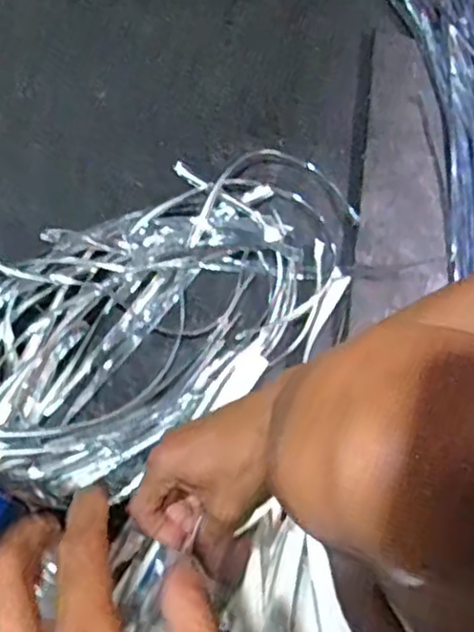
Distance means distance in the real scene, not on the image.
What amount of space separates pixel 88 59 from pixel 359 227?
449mm

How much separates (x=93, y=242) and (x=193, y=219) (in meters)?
0.121

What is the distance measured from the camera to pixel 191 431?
49.9cm

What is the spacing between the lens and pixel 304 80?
86.5cm

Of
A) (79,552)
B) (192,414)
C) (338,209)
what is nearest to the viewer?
(79,552)

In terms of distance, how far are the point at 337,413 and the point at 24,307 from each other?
0.569m

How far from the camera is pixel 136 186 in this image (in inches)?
32.82

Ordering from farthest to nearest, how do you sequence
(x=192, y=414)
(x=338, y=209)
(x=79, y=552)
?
(x=338, y=209), (x=192, y=414), (x=79, y=552)

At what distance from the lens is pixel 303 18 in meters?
0.910

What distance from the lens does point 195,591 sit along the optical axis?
0.917 ft

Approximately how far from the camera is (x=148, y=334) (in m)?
0.751

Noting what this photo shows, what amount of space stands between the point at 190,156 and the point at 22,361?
1.057ft

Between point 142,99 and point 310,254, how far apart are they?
1.019 ft

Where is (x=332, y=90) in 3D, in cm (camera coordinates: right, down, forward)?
(12.7, -30.3, 86.5)

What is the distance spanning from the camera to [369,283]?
781mm

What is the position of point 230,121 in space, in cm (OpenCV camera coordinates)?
(-0.9, -25.1, 83.3)

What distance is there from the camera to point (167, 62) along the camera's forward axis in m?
0.883

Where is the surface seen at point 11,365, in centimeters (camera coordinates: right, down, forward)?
(-24.0, 5.1, 71.7)

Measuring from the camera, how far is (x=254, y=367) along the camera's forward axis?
2.441 ft

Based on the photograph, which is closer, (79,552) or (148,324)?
(79,552)

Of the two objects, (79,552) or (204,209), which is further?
(204,209)

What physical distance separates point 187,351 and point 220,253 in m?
0.124
